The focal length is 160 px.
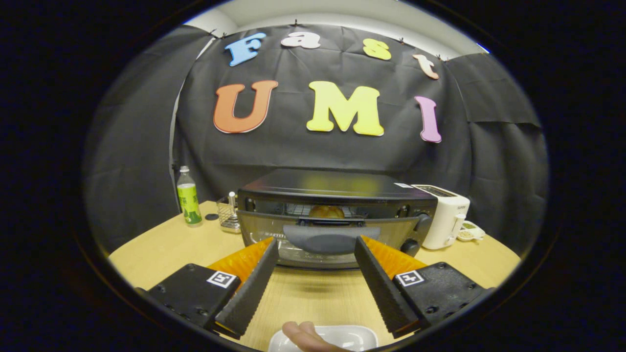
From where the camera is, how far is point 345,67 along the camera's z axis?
59.5 centimetres

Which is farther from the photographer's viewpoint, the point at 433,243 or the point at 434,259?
the point at 433,243

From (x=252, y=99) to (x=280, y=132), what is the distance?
237 millimetres

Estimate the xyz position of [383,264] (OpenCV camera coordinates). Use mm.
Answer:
(46, 65, 90)

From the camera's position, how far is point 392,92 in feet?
2.020

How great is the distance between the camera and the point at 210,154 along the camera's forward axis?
0.584 metres

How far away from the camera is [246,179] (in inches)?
23.81

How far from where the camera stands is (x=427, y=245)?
0.941 ft

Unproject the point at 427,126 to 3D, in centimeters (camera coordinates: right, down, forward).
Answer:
(55.3, -31.8, 61.5)

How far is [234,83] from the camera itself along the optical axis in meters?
0.560

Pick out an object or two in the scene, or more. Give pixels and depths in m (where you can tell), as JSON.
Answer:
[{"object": "green-labelled bottle", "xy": [188, 195], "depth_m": 0.335}, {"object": "wire rack", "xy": [227, 213]}, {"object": "toaster oven", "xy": [337, 214]}, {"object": "desk", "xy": [161, 244]}, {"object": "small dish", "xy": [469, 231]}, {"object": "white plate", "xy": [352, 337]}]

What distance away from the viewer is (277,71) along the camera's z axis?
0.574 metres

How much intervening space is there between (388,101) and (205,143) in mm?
877

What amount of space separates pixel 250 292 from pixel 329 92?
2.519 ft

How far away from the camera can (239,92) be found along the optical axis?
1.867ft

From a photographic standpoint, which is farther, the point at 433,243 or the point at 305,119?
the point at 305,119

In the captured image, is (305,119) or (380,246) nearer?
(380,246)

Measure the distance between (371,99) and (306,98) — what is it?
29.9 cm
